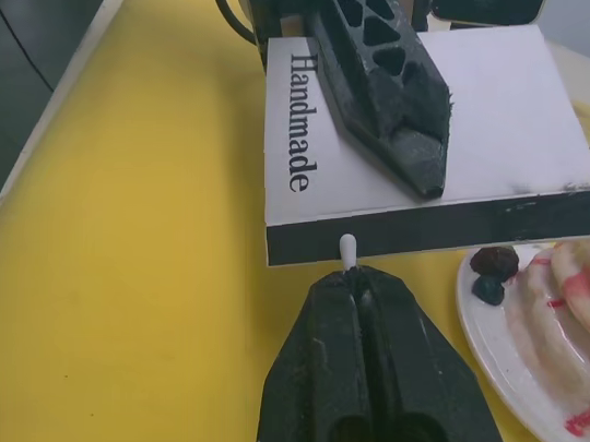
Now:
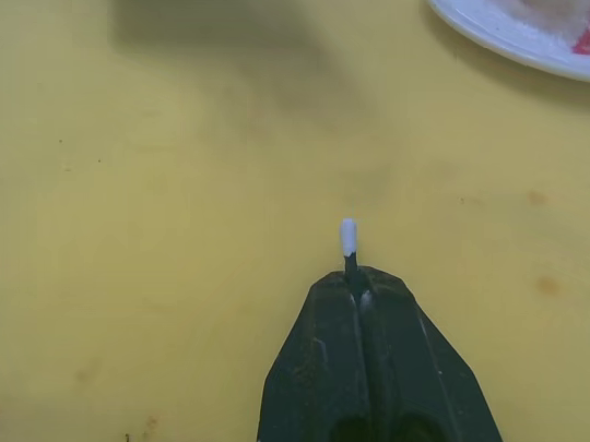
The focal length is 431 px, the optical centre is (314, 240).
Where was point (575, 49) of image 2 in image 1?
[567, 424]
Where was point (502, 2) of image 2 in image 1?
[518, 341]
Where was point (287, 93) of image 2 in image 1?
hidden
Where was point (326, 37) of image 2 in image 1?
hidden
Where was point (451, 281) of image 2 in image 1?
out of view
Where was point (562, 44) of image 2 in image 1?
[557, 413]
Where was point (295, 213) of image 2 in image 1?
out of view
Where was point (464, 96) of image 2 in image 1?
hidden
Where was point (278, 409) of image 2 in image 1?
on the gripper
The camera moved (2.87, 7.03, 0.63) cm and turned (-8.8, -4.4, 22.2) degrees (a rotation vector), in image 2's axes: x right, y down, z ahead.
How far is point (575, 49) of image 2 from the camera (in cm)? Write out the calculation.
In image 1: (567, 424)
Lens distortion: small
Corrected for the turn = (567, 424) rotated by (8.8, 4.4, -22.2) degrees = (643, 244)
Shift in y = 244 - 49 = 195 px
Pixels from centre = 244 - 240 = 4 px
Depth = (focal length · move down - pixels from centre · move ahead) / shift = (431 · 7.03 - 4 · 0.63) / 195 = (3029.93 - 2.52) / 195 = 3027.41 / 195 = 15.5 cm
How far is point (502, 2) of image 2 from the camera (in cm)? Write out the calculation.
In image 1: (518, 341)
Lens distortion: small
Corrected for the turn = (518, 341) rotated by (8.8, 4.4, -22.2) degrees = (569, 185)
Shift in y = 185 - 2 = 183 px
Pixels from centre = 185 - 240 = -55 px
Depth = (focal length · move down - pixels from centre · move ahead) / shift = (431 · 7.03 - (-55) · 0.63) / 183 = (3029.93 - (-34.65)) / 183 = 3064.58 / 183 = 16.7 cm
